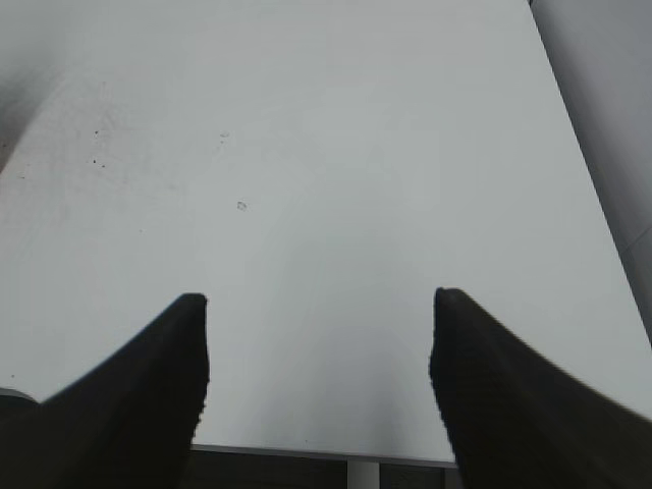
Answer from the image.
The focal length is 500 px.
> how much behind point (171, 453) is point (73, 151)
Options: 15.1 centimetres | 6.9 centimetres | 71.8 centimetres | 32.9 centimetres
32.9 centimetres
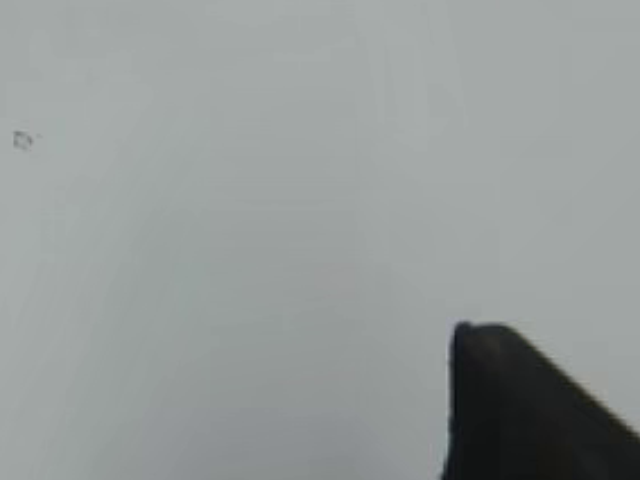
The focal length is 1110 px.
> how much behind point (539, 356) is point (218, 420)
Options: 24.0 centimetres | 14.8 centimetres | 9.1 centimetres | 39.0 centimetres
24.0 centimetres
